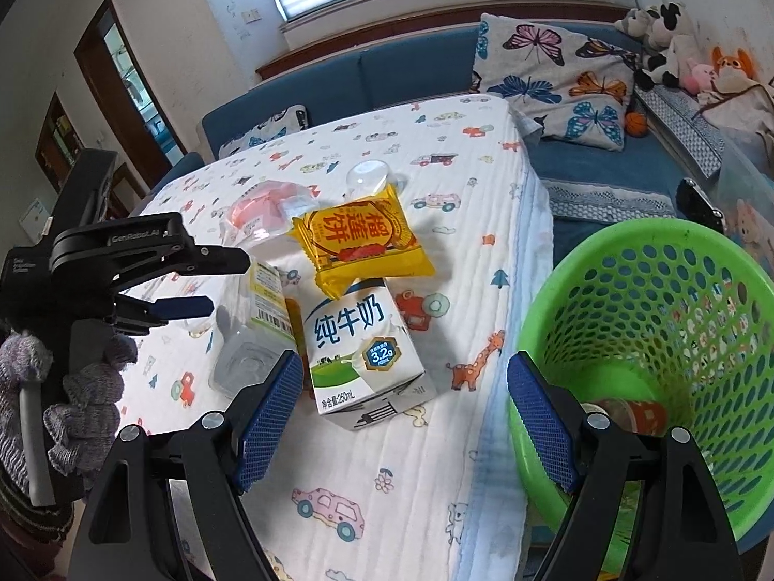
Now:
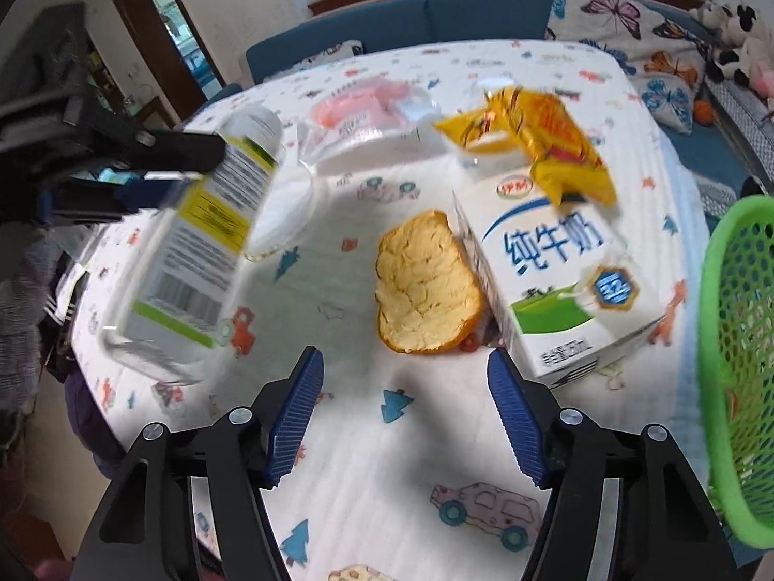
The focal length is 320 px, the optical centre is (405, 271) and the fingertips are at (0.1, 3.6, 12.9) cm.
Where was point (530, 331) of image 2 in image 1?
[318, 386]
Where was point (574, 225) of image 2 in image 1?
[366, 306]
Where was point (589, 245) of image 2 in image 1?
[372, 321]
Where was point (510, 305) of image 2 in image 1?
[310, 368]
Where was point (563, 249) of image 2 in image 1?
[353, 326]
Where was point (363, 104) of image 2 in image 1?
[260, 207]
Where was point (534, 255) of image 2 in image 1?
[332, 333]
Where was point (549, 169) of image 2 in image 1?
[331, 273]
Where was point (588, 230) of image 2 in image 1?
[375, 309]
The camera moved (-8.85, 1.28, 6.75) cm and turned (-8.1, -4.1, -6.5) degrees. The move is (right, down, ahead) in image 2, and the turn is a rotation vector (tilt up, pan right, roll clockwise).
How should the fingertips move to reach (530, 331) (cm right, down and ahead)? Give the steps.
Match in image 1: (318, 386)
Lens distortion: too large to triangulate
Depth ≈ 11.0 cm
Right of the camera ≈ 4.6 cm
Down from the camera ≈ 2.2 cm
Offset = (right, down, depth) - fingertips = (4.6, 2.2, 11.0) - (0.1, 3.6, 12.9) = (4.5, -1.4, -1.9) cm
Would the fingertips close on that exact spot? no
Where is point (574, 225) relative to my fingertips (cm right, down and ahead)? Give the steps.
Match in image 1: (366, 306)
Lens distortion: too large to triangulate
Depth ≈ 13.1 cm
Right of the camera ≈ 7.7 cm
Down from the camera ≈ -2.1 cm
Offset = (right, down, depth) - fingertips = (7.7, -2.1, 13.1) - (0.1, 3.6, 12.9) = (7.6, -5.7, 0.2) cm
Would the fingertips close on that exact spot? no
